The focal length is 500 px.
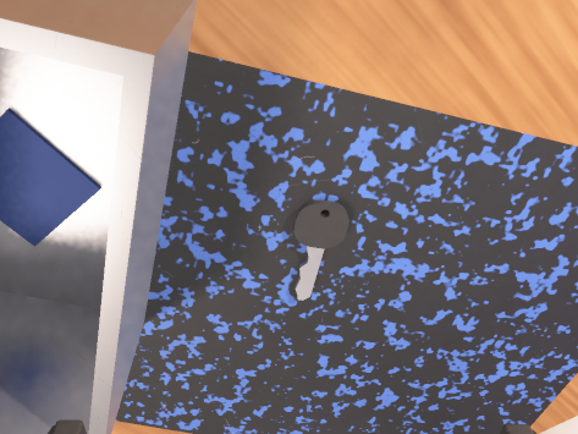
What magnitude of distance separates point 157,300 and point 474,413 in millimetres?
196

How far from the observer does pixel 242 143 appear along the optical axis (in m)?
0.20

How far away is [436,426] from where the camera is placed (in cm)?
30.9

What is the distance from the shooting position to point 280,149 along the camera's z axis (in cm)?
20.5

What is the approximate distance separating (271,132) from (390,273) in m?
0.09

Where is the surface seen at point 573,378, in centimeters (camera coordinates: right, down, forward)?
(15.5, 8.8, 28.7)

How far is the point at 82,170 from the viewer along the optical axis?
204 millimetres

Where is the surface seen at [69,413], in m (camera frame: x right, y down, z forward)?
(-0.089, 0.080, 0.199)

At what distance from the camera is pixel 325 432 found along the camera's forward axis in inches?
12.21

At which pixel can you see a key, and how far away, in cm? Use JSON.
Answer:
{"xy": [318, 237], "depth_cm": 22.6}

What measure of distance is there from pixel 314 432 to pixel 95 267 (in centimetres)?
17.0

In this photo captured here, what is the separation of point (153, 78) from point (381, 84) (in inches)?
4.15

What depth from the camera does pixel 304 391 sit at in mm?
289

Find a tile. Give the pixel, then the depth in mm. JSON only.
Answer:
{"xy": [22, 179], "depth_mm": 202}

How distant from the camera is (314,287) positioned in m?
0.25

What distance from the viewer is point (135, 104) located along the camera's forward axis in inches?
4.43
